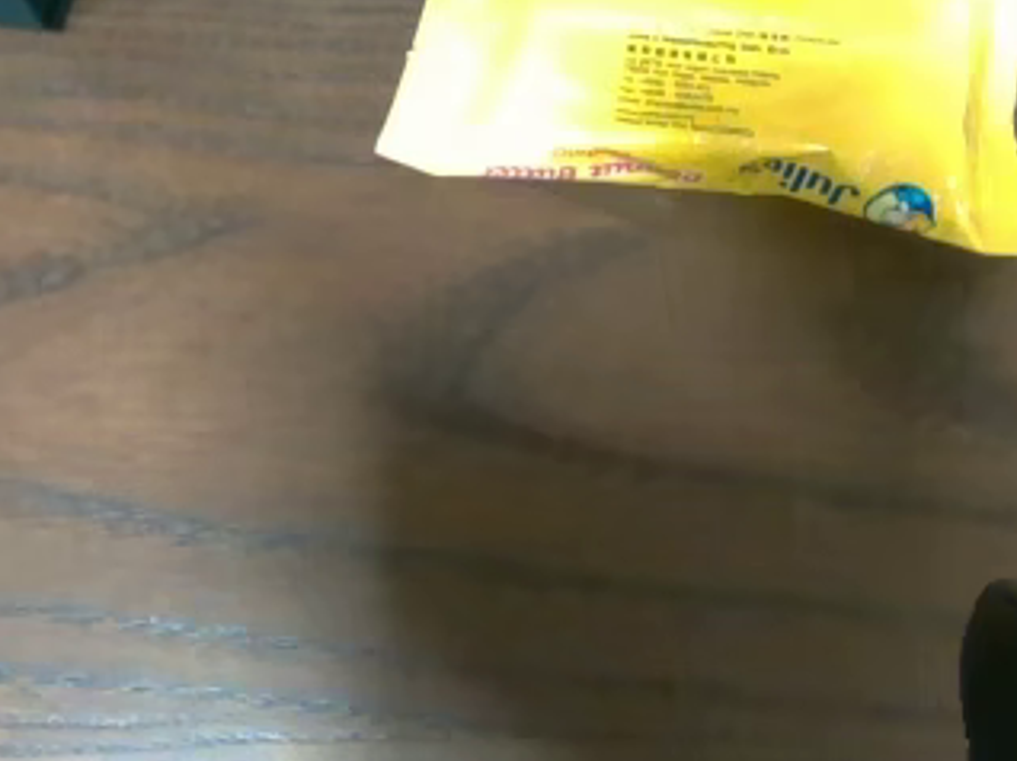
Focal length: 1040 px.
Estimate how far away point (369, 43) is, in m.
0.231
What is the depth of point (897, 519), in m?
0.195
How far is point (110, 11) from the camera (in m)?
0.235
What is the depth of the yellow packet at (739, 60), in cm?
20.7
